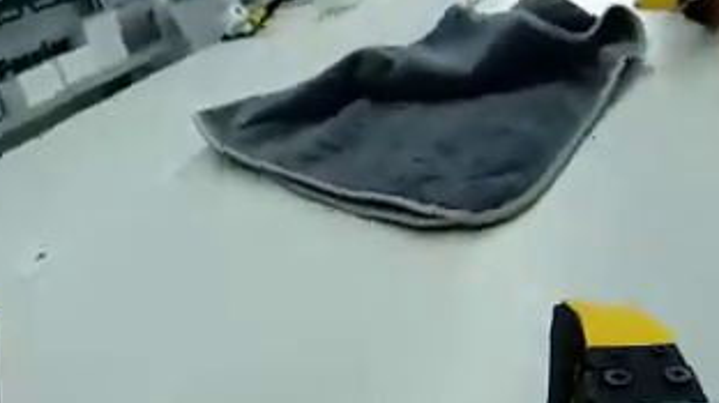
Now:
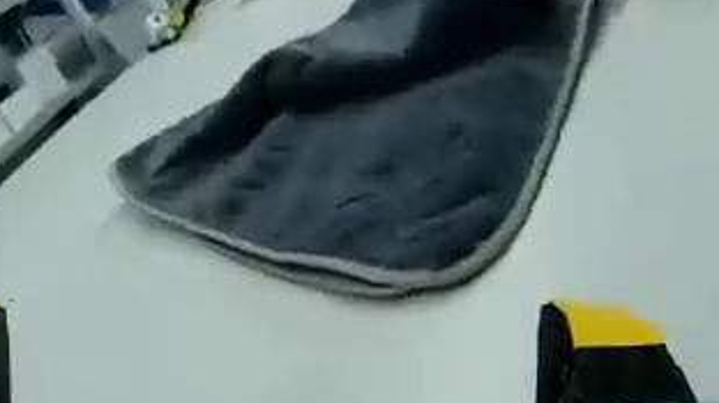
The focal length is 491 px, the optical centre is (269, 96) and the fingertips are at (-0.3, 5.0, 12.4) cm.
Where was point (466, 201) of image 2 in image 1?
[503, 174]
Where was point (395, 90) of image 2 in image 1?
[458, 98]
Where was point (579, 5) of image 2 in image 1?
[614, 63]
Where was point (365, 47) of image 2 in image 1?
[440, 61]
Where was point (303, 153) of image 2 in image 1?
[377, 130]
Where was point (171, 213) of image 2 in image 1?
[253, 156]
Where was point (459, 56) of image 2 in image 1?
[516, 80]
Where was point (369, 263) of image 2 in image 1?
[424, 202]
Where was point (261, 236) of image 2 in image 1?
[335, 179]
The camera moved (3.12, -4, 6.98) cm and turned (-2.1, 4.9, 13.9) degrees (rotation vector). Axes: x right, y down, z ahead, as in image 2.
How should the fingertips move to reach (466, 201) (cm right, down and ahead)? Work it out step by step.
Same point in image 1: (503, 174)
Lens distortion: large, but it mostly cancels out here
Without the rotation = (503, 174) rotated by (2.1, -4.9, -13.9) degrees = (462, 102)
Disparity in y = 102 − 201 = -99 px
Pixels from centre = 102 − 96 = 6 px
Depth = (focal length × move down − pixels from centre × move ahead) ÷ disparity = (491 × (-4) − 6 × 6.98) ÷ (-99) = (-1964 − 41.88) ÷ (-99) = -2005.88 ÷ (-99) = 20.3 cm
Right of the camera ≈ 8.7 cm
Down from the camera ≈ 4.7 cm
From the fingertips = (right, down, depth) − fingertips = (8.7, 4.7, 20.3) − (-0.3, 5.0, 12.4) = (9.0, -0.3, 7.9) cm
Would the fingertips close on that exact spot? no
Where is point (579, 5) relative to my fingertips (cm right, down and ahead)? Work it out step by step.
Same point in image 1: (614, 63)
Lens distortion: too large to triangulate
Depth ≈ 25.7 cm
Right of the camera ≈ 19.3 cm
Down from the camera ≈ -5.7 cm
From the fingertips = (right, down, depth) − fingertips = (19.3, -5.7, 25.7) − (-0.3, 5.0, 12.4) = (19.6, -10.7, 13.3) cm
Would the fingertips close on that exact spot? no
